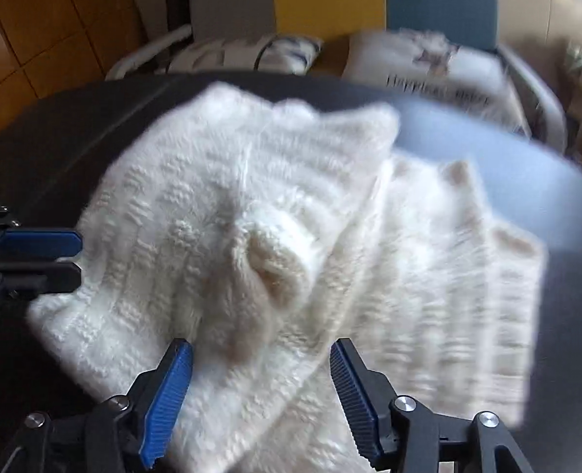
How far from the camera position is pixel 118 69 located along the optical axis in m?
0.728

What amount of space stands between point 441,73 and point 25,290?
34.21 inches

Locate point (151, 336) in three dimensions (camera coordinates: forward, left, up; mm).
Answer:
(109, 57, -40)

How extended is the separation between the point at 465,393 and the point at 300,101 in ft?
1.113

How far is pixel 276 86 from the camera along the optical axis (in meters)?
0.383

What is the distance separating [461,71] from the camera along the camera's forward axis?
615mm

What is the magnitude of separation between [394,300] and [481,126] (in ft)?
0.957

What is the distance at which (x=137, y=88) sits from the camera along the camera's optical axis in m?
0.482

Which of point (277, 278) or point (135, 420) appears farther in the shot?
point (277, 278)

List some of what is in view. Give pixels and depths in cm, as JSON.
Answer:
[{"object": "cream knitted sweater", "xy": [245, 254], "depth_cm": 11.2}]

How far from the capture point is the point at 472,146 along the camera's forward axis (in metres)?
0.275

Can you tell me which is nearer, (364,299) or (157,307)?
(157,307)

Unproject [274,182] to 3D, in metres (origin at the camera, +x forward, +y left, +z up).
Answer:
(0.134, 0.007, 0.024)

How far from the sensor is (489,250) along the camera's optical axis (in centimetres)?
18.2

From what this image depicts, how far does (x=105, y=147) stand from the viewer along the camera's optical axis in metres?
0.339

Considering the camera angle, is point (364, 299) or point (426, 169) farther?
point (426, 169)

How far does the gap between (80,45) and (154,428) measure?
64.45 inches

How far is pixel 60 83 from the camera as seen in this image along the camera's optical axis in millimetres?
947
